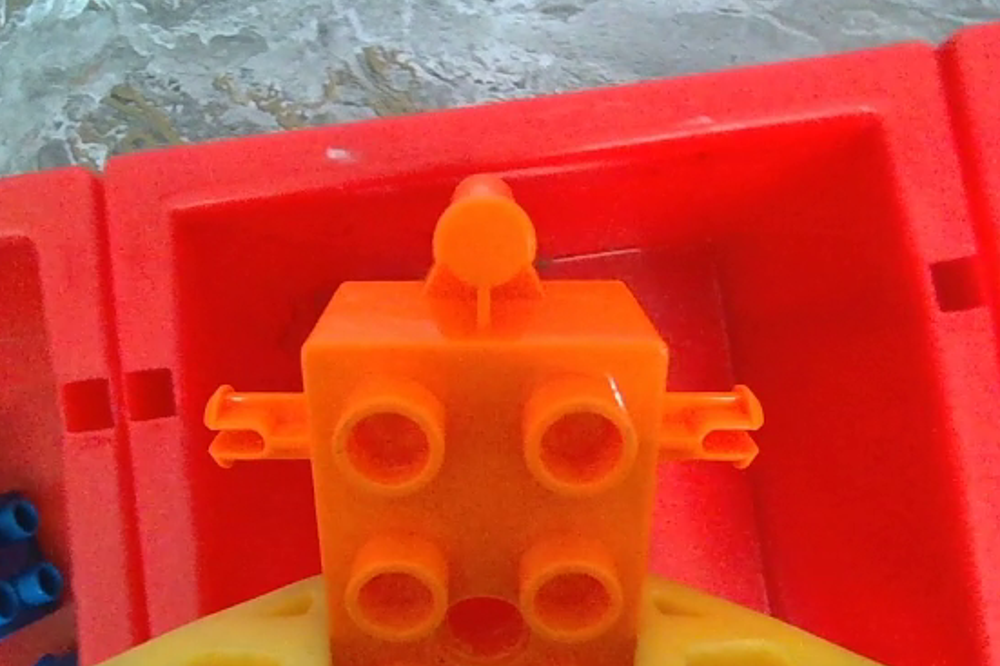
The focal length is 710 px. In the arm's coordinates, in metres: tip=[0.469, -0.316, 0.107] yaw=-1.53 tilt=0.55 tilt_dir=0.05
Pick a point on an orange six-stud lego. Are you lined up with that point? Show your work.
Orange six-stud lego: pixel (487, 458)
Where the gripper would land: (477, 617)
Error right in the picture ≈ 0.002 m
Error up in the picture ≈ 0.022 m
Picture right, in the arm's axes = (cos(yaw), sin(yaw)) = (cos(-1.53), sin(-1.53)) = (0.041, -0.999)
Picture up, in the arm's axes = (-sin(yaw), cos(yaw)) = (0.999, 0.041)
Move = error right × picture right + error up × picture up = 0.002 × (0.041, -0.999) + 0.022 × (0.999, 0.041) = (0.022, -0.001) m
New position = tip + move = (0.469, -0.316) + (0.022, -0.001) = (0.491, -0.317) m
Distance to move = √(0.022² + (-0.001)²) = 0.022 m
Lined up (within 0.02 m)? 0.022 ≥ 0.02, so no
